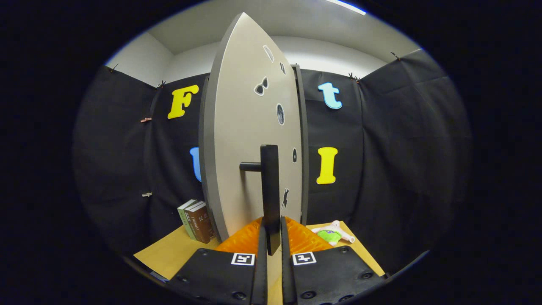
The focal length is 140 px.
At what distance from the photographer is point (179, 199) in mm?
757

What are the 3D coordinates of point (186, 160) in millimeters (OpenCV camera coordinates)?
(-549, 16, 749)

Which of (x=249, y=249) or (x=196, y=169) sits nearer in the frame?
(x=249, y=249)

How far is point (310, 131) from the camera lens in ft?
2.404

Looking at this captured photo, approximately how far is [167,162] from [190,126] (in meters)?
0.327

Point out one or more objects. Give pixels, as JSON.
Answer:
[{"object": "door handle", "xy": [270, 195]}]

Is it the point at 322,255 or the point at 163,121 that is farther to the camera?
the point at 163,121

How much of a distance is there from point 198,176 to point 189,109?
501mm

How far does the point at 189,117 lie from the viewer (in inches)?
29.06

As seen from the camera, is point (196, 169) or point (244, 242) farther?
point (196, 169)

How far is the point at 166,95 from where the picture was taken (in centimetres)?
72.5

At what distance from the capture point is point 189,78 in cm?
72.4

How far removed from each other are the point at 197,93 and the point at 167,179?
706 millimetres

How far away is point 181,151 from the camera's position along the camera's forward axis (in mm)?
748

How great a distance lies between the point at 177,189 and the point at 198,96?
732 millimetres

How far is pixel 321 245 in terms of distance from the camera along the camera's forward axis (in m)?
0.077

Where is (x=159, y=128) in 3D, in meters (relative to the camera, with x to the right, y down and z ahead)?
(-0.841, -0.252, 0.736)

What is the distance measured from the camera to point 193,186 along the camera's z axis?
29.54 inches
